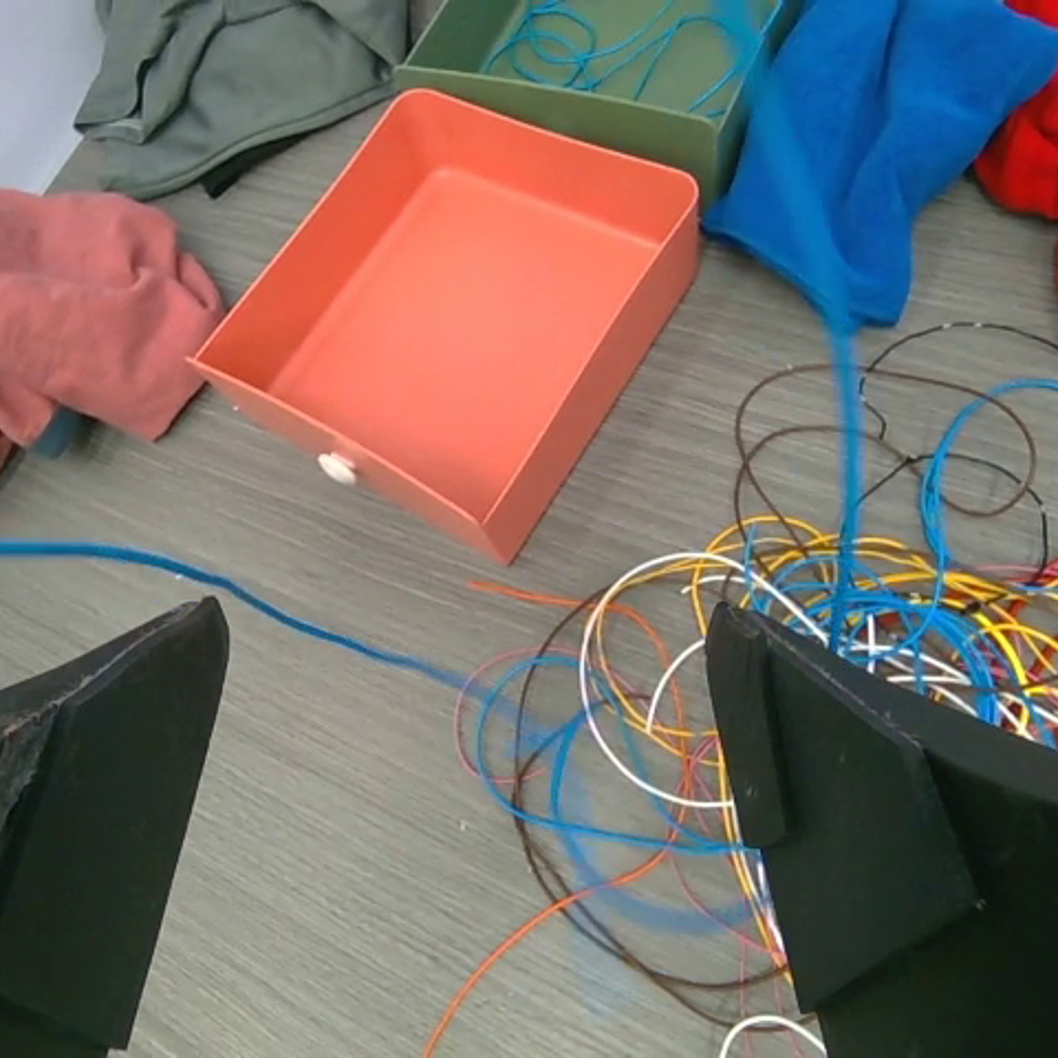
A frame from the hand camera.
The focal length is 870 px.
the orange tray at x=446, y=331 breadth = 7 in
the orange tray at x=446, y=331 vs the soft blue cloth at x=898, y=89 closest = The soft blue cloth
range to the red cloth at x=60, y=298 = 18 in
